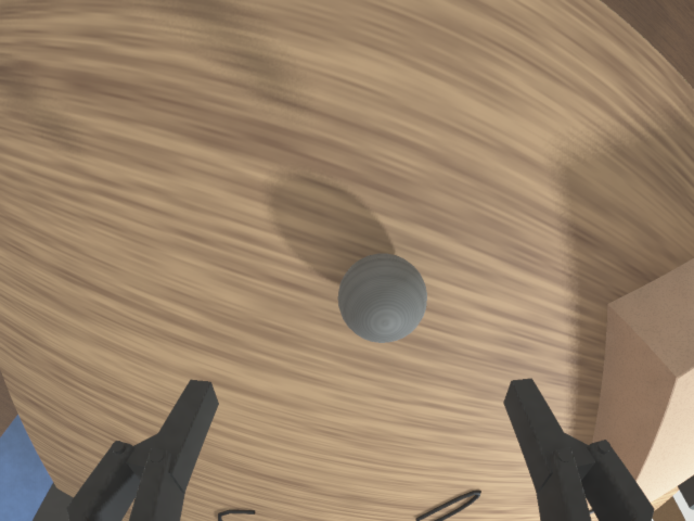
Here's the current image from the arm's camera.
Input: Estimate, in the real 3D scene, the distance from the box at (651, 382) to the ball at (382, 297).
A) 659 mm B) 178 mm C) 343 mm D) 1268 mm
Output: B) 178 mm
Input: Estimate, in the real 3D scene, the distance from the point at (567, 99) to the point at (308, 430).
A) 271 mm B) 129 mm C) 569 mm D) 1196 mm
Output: A) 271 mm
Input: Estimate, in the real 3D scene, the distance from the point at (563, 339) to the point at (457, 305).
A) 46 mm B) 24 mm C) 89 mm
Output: C) 89 mm
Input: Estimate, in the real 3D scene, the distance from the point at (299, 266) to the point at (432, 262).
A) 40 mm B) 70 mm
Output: B) 70 mm
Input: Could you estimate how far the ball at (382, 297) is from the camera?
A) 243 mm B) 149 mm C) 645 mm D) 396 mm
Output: B) 149 mm
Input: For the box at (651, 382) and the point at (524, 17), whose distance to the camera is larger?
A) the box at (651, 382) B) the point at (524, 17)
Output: A) the box at (651, 382)
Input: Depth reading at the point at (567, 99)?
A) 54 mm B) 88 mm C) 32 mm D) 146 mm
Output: D) 146 mm
